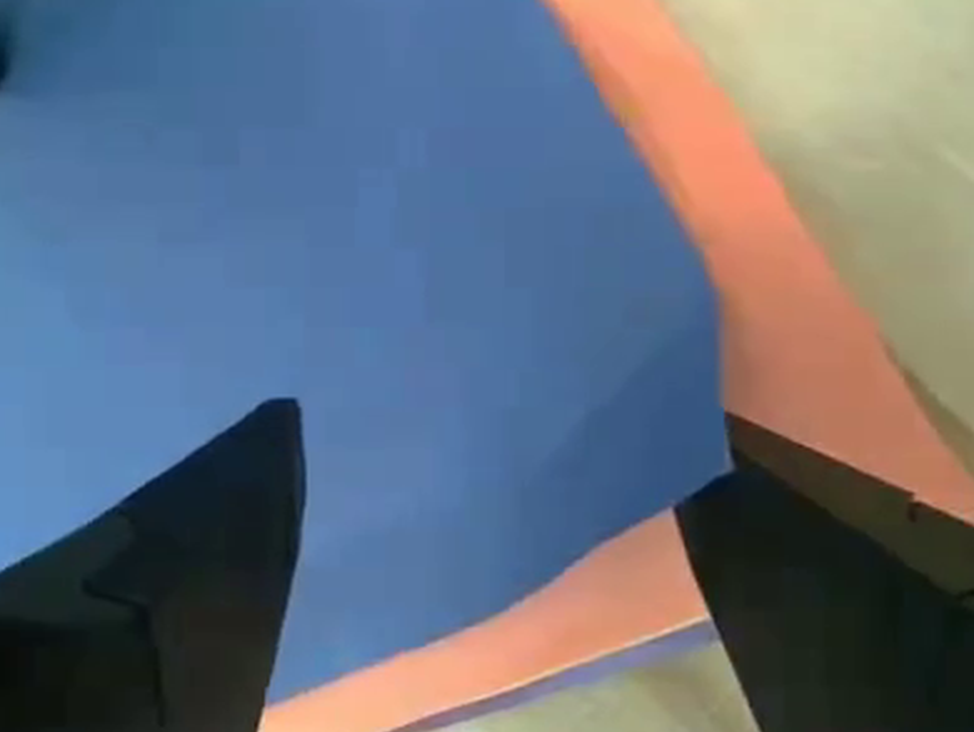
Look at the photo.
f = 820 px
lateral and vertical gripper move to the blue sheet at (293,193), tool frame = 3.4 centimetres left, then 2.3 centimetres up.
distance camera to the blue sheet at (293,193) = 14.5 centimetres.
